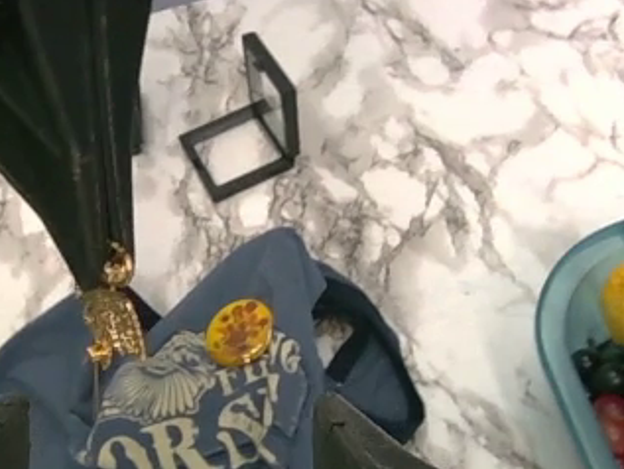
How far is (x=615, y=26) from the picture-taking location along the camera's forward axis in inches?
26.29

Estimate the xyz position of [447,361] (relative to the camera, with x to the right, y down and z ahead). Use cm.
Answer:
(8.5, 8.2, 50.6)

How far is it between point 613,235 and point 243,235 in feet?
0.799

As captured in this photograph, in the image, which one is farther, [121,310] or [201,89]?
[201,89]

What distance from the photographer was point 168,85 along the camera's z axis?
2.174 ft

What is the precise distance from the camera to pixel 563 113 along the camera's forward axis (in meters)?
0.619

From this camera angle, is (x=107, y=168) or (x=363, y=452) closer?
(x=363, y=452)

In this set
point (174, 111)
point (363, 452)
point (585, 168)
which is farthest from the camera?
point (174, 111)

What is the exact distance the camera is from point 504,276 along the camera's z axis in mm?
540

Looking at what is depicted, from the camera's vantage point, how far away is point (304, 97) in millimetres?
645

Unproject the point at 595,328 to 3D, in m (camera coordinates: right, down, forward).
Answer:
(0.160, 0.054, 0.463)

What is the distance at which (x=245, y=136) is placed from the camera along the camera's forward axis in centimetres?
62.2

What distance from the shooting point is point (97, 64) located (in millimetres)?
202

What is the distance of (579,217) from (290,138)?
8.18 inches

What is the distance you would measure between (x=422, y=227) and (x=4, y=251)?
0.313 meters

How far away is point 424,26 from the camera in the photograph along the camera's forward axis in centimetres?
68.1

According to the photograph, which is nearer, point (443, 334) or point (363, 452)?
point (363, 452)

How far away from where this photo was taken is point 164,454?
1.354 ft

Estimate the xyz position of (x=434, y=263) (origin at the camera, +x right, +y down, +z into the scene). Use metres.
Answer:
(0.082, 0.021, 0.549)

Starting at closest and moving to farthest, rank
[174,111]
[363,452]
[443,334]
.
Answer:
[363,452], [443,334], [174,111]

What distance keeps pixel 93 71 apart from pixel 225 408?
0.863 feet

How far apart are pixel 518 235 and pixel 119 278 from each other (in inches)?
15.71

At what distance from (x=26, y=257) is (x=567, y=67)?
443 millimetres
